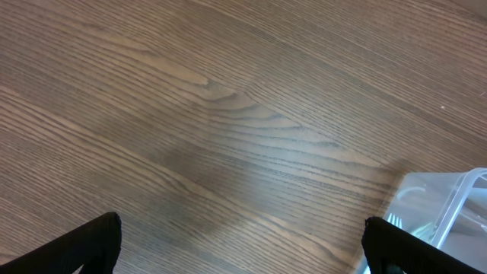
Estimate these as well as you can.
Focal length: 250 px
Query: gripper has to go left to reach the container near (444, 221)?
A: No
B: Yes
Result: A
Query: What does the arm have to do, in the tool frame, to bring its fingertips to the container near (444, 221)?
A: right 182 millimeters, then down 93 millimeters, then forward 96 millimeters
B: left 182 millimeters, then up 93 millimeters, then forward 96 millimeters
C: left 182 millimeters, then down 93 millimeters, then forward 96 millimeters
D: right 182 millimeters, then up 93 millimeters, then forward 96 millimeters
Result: A
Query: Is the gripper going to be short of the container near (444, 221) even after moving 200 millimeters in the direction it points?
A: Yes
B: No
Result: B
